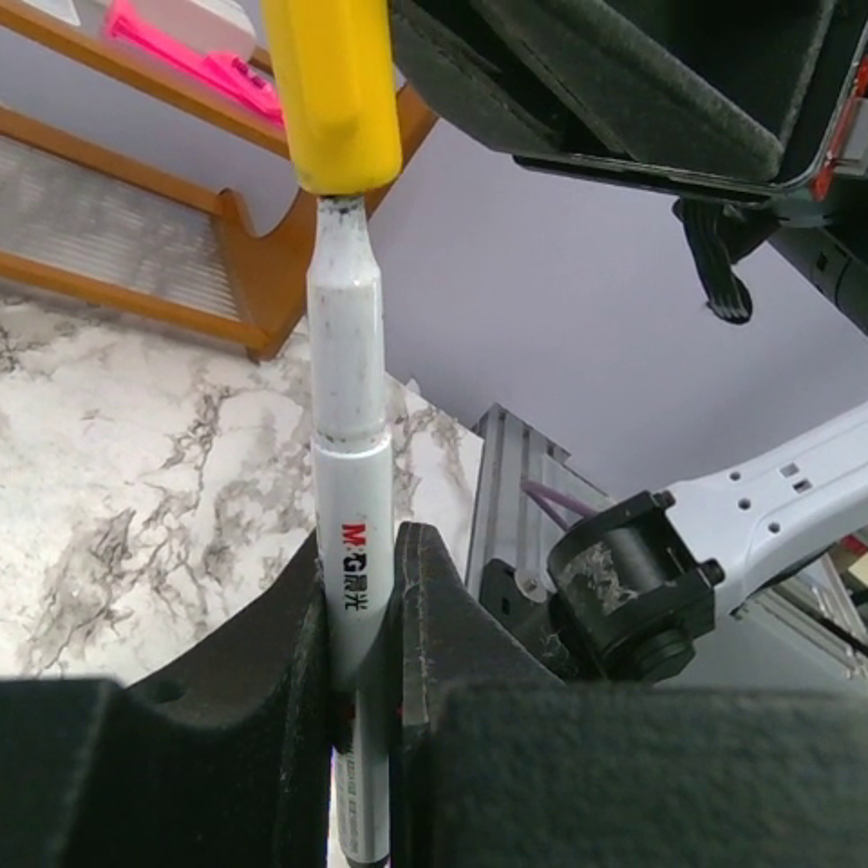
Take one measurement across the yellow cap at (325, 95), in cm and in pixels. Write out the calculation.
True span ≈ 1.1 cm
Opposite edges: (279, 100), (396, 88)
Apparent span = √((396 - 279)² + (100 - 88)²) = 118 px
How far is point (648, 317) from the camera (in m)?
0.679
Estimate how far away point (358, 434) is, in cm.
9.2
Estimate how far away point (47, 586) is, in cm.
35.0
